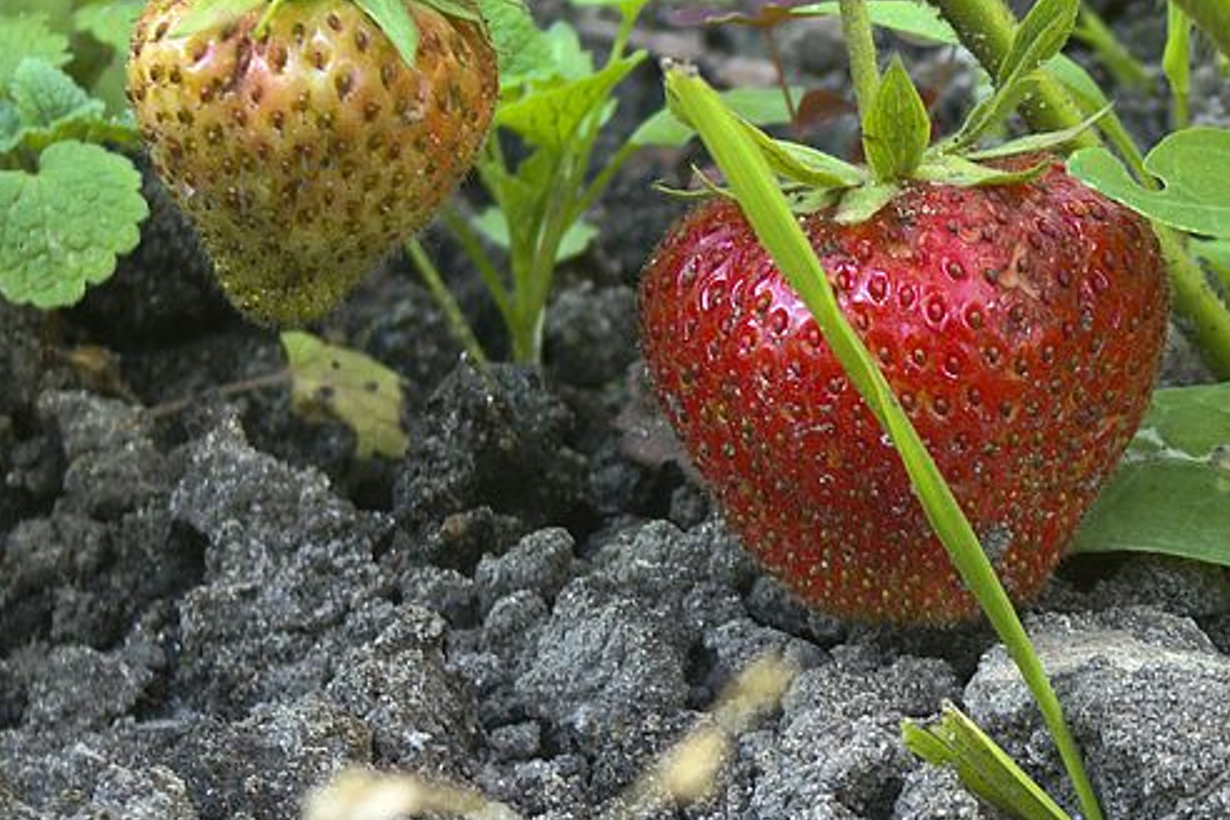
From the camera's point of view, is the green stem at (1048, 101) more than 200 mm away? yes
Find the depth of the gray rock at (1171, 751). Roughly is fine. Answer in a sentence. It's about 252 mm away.
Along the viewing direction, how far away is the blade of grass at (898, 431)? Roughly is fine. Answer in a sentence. The camera is 237 mm from the blade of grass at (898, 431).
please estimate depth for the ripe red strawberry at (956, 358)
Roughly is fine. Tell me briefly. Somewhere near 256 mm.
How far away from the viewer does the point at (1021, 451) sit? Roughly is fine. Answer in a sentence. That's 260 mm.
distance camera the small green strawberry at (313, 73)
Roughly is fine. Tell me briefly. Around 249 mm.
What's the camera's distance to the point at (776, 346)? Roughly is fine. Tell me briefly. 257 mm or so.
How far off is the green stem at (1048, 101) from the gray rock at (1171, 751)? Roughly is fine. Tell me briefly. About 56 mm, straight-line.
